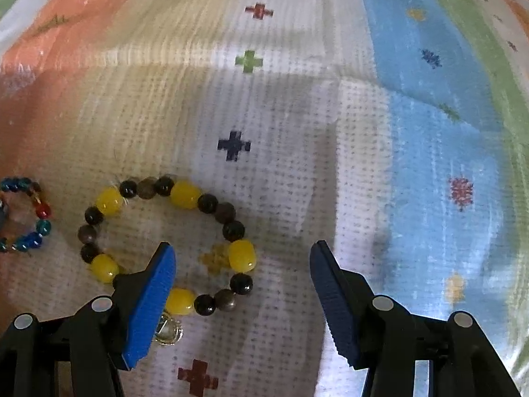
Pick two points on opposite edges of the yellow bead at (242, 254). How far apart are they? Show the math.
True size ≈ 1.4 cm
Edge pixels: (242, 239), (242, 272)
Size in pixels = 272 - 239 = 33 px
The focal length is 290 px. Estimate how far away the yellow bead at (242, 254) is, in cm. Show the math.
Depth = focal length * true size / size in pixels = 290 * 1.4 / 33 = 12.3 cm
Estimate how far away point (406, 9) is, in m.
0.20
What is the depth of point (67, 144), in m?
0.15
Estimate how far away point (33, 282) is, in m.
0.12
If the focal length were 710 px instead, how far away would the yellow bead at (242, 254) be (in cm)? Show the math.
Depth = focal length * true size / size in pixels = 710 * 1.4 / 33 = 30.1 cm
